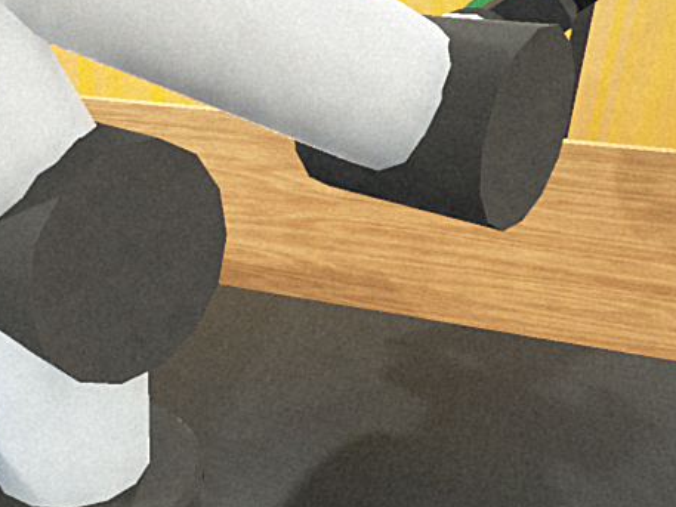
[request] Which is closer to where the photo was taken from, the spot at (604, 280) or the spot at (67, 413)?
[reply] The spot at (67, 413)
[request] Give the 3D distance separating the spot at (604, 280) and the spot at (83, 352). Report lengths in inches.
[reply] 27.3 inches
[request] Based on this photo, what's the distance between the spot at (24, 99) and the spot at (335, 277) (inches)?
[reply] 27.0 inches
